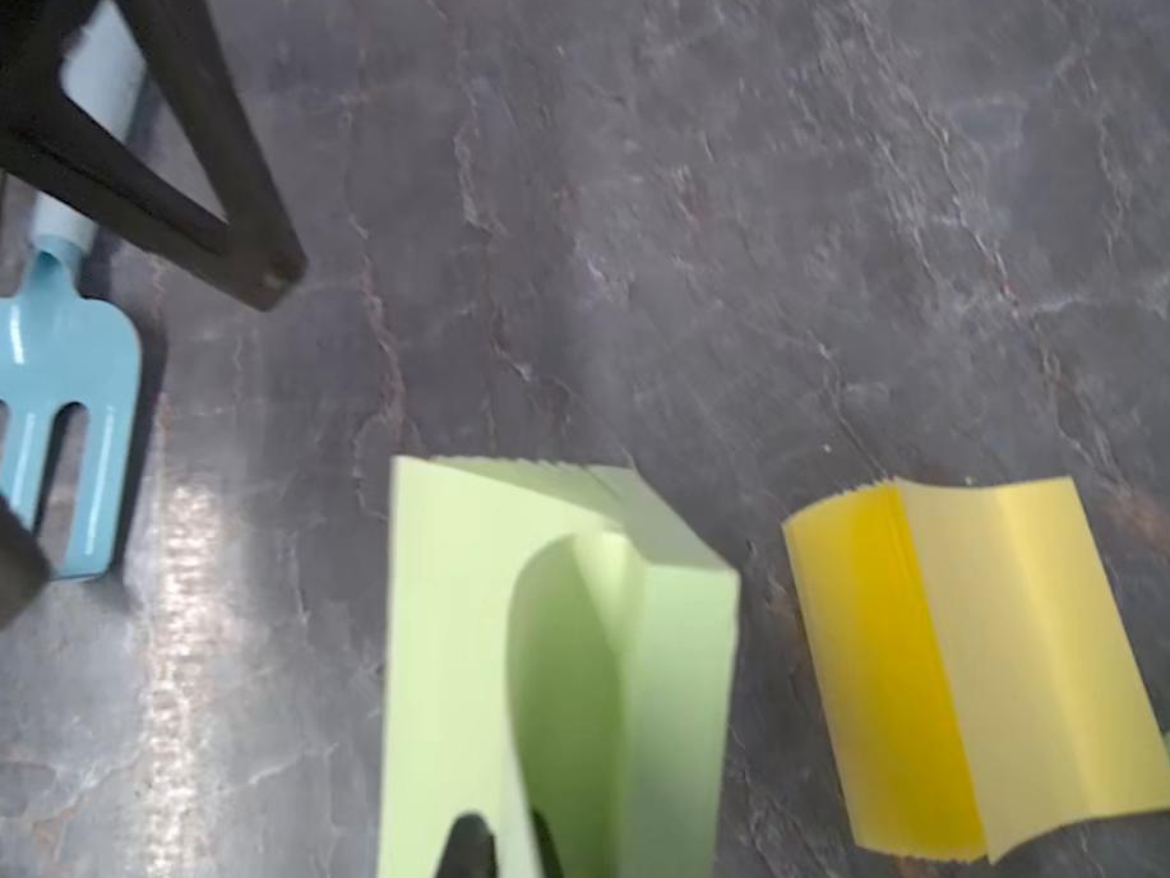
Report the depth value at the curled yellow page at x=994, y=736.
about 20.5 cm

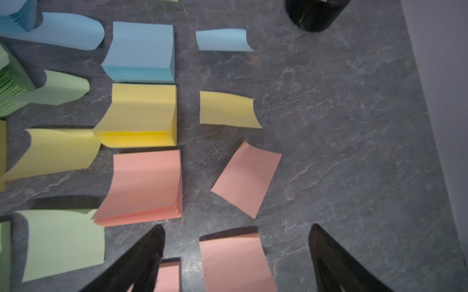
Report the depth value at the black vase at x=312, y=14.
about 24.8 cm

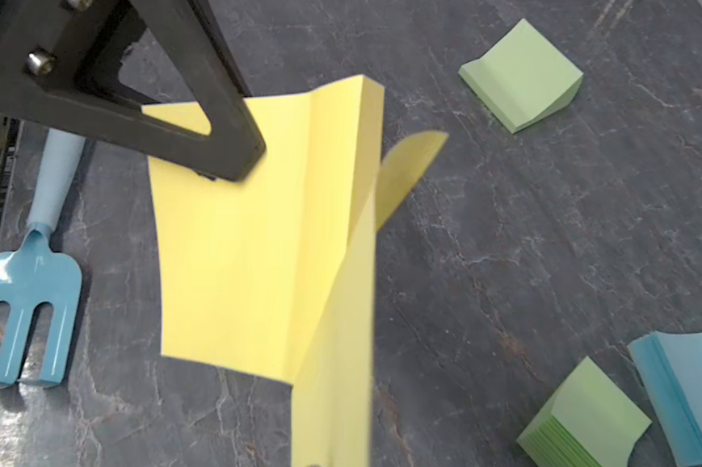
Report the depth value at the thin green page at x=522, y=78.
about 49.1 cm

